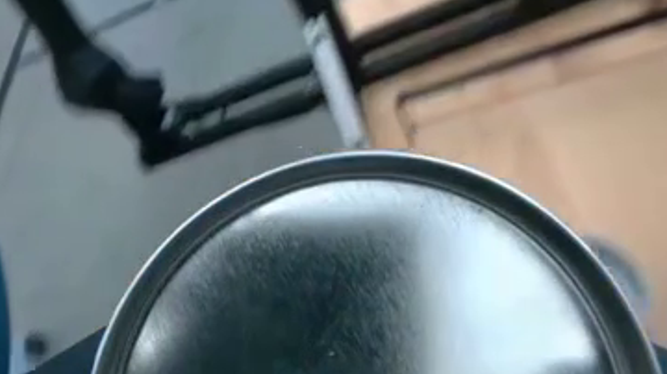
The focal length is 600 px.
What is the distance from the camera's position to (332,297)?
3.00 inches

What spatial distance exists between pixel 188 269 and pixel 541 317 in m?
0.04

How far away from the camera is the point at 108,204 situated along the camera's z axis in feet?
6.82

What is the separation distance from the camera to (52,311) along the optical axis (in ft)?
6.13

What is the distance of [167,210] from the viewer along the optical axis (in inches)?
77.01

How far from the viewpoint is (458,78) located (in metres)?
0.66

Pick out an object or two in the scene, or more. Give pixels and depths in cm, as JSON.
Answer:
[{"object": "round silver-topped metal can", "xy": [377, 365], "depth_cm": 7.2}]

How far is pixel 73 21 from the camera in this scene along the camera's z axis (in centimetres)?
62.8

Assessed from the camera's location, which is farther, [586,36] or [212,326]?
[586,36]

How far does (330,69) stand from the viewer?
627 mm

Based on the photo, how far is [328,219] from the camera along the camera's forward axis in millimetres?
81

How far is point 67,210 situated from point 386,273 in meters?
2.29

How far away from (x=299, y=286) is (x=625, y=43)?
628 millimetres

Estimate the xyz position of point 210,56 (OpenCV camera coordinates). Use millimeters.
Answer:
(-489, -512, 2370)

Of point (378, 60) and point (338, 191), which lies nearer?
point (338, 191)

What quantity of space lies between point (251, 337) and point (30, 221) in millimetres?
2392

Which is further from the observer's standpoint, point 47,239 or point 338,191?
point 47,239

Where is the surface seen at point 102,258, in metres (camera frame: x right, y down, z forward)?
(-0.766, 0.237, 1.936)
